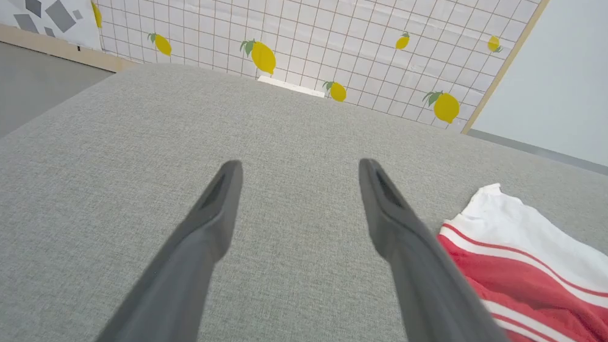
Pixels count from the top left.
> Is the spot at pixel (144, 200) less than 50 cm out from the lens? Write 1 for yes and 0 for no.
1
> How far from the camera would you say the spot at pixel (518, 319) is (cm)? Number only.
19.0
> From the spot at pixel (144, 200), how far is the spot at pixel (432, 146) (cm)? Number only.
33.4
